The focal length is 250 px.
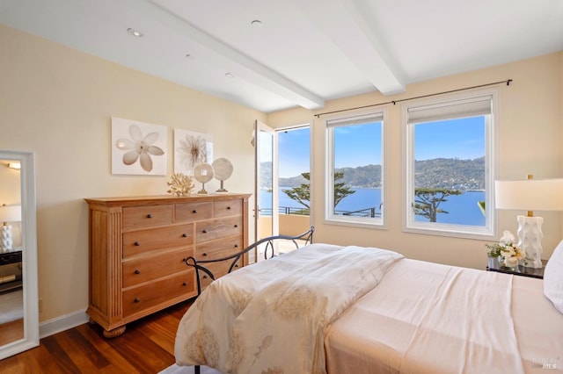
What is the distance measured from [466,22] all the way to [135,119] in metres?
3.29

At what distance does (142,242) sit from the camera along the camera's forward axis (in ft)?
7.82

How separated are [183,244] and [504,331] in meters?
2.58

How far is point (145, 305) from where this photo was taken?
7.89ft

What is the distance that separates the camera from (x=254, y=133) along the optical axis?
3.88m

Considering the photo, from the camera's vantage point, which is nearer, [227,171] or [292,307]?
[292,307]

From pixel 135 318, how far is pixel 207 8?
2.67 m

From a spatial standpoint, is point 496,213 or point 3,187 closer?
point 3,187

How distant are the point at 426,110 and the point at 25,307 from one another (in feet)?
15.0

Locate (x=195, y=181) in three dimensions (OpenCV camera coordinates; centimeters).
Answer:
(-118, -8, 346)

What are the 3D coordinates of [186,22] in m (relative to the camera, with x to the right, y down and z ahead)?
(-0.76, -1.32, 2.02)

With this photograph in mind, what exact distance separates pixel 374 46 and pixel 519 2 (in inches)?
39.0

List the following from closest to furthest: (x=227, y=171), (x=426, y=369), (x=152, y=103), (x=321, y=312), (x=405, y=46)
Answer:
(x=426, y=369), (x=321, y=312), (x=405, y=46), (x=152, y=103), (x=227, y=171)

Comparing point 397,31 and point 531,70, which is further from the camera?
point 531,70

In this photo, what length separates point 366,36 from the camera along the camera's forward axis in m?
2.05

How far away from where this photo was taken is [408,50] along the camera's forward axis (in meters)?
2.49

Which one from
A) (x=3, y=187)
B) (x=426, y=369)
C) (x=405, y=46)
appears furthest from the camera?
(x=405, y=46)

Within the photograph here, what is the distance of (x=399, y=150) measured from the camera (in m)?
3.34

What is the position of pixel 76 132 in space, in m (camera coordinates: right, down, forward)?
(-1.96, -0.53, 2.41)

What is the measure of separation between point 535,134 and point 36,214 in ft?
15.7

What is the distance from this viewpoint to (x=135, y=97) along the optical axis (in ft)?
9.25

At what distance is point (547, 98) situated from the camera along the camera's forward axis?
99.0 inches

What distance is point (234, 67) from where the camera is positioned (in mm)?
2545
